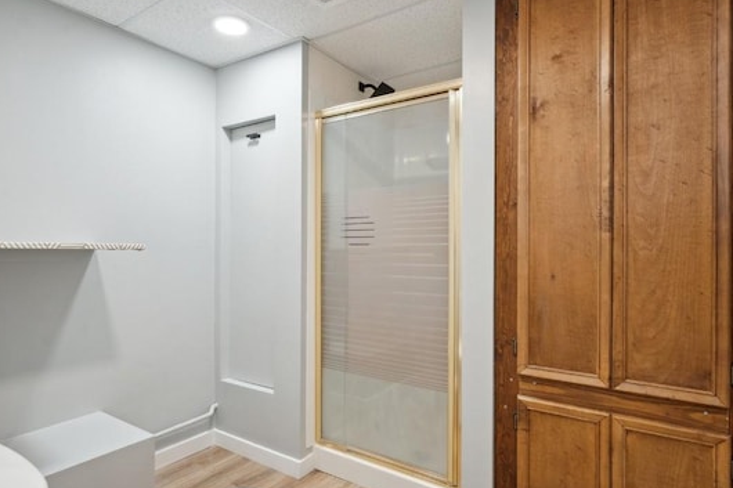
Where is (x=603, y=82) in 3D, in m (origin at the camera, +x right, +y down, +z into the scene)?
(0.89, -0.61, 1.72)

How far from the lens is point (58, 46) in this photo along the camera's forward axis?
87.5 inches

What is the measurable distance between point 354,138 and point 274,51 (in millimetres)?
760

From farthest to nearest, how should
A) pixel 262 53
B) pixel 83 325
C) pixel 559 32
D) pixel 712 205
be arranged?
pixel 262 53, pixel 83 325, pixel 559 32, pixel 712 205

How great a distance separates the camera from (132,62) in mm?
2534

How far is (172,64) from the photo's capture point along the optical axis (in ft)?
8.98

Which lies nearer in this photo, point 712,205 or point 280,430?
point 712,205

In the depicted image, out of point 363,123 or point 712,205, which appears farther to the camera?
point 363,123

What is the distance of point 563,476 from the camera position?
5.78 ft

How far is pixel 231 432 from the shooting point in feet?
9.45

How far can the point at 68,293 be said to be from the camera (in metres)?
2.23

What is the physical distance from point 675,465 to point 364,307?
4.94 ft

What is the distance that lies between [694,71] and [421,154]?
1146mm

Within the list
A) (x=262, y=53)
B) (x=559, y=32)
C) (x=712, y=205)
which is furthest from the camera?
(x=262, y=53)

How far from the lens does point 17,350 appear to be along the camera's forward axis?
2.04 metres

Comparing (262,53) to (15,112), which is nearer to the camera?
(15,112)

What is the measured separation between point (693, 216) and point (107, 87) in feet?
9.09

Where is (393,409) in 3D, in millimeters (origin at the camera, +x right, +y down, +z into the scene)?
(146, 908, 2412)

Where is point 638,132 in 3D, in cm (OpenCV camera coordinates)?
(100, -41, 167)

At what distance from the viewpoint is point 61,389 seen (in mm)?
2183

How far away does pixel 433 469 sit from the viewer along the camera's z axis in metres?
2.26

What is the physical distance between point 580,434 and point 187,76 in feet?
9.45

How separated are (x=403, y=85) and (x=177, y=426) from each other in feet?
8.99
